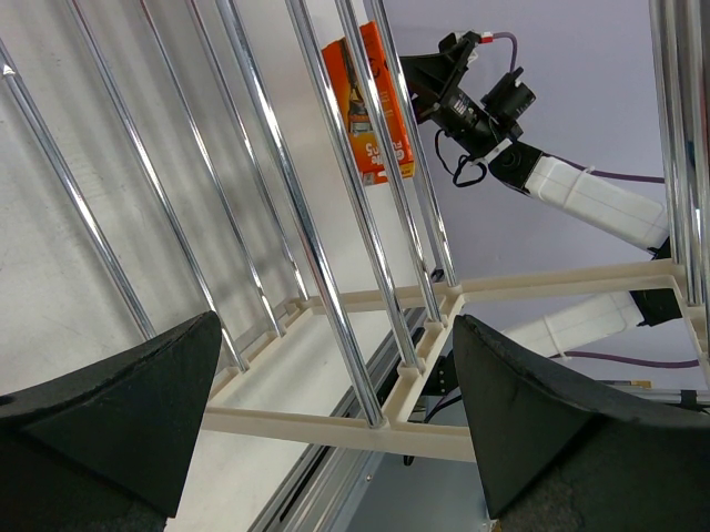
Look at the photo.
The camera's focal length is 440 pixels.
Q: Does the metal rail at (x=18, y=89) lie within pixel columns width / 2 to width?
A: No.
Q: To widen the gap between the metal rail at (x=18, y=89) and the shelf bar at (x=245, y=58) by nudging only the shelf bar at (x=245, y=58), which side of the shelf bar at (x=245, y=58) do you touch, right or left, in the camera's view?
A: Left.
